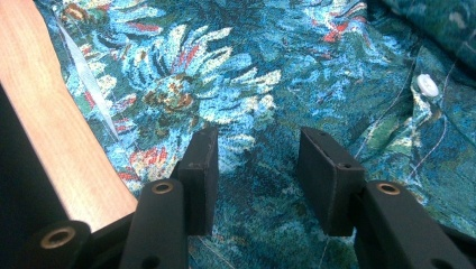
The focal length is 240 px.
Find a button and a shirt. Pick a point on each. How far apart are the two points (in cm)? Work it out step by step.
Button: pixel (427, 85), depth ~ 13.2 cm
Shirt: pixel (269, 84), depth ~ 13.8 cm
Gap across the image ~ 8.5 cm
Depth gap = 13.8 - 13.2 = 0.6 cm
Straight-line distance = sqrt(gap across the image**2 + depth gap**2) = sqrt(8.5**2 + 0.6**2) = 8.5 cm
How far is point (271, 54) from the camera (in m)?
0.14
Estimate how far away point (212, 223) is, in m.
0.08
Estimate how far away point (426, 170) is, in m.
0.12
